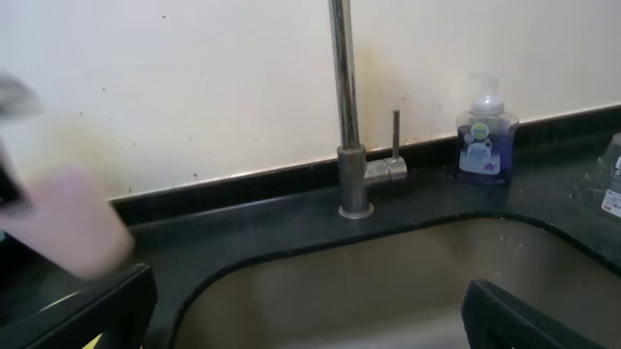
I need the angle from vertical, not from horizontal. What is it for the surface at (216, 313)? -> 17°
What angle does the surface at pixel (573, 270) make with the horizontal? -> 76°
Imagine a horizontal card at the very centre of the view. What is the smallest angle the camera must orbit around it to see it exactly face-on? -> 65°
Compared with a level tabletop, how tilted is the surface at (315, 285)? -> 77°
